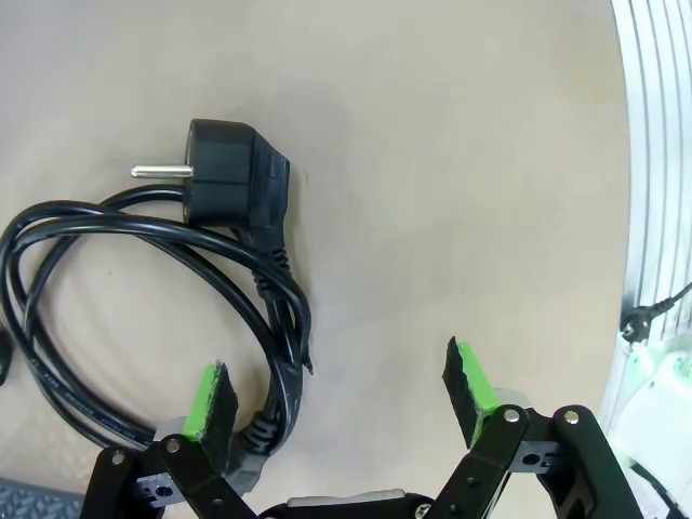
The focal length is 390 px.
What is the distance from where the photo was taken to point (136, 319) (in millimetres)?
163

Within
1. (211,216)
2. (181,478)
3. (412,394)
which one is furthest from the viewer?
(412,394)

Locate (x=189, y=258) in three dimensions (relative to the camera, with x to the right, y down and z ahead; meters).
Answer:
(-0.059, -0.002, 0.138)

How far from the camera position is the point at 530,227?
16.3 cm

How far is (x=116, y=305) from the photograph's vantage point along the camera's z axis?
16.1cm

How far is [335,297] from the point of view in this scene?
0.167 metres

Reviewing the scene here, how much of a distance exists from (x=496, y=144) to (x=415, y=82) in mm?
42

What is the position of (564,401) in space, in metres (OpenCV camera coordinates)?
(0.129, 0.081, 0.200)

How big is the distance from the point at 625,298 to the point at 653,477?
1.019 feet

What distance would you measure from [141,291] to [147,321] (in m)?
0.015

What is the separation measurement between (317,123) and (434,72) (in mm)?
51

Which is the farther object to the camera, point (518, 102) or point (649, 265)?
point (649, 265)

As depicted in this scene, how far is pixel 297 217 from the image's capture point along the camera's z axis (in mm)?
155

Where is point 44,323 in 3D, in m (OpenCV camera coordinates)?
(-0.159, 0.031, 0.160)

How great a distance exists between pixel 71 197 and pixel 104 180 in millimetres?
20

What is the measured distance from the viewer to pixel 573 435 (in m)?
0.085

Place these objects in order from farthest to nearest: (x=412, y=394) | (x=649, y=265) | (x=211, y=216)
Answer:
(x=649, y=265), (x=412, y=394), (x=211, y=216)

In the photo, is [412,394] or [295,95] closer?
[295,95]

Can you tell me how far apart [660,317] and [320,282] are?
0.433 m

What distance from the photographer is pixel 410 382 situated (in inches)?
7.25

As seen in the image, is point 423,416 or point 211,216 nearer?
point 211,216

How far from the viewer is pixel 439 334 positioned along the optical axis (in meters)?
0.177

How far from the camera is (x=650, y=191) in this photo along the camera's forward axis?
31.1 centimetres
